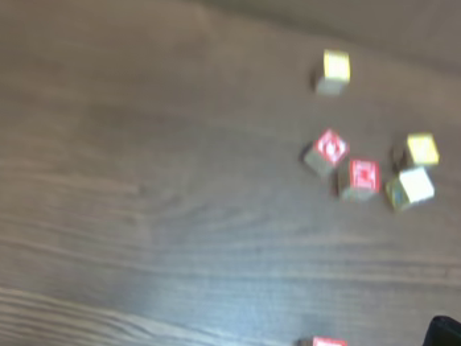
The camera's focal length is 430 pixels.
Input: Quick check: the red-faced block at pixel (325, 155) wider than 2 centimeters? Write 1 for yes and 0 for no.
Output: 1
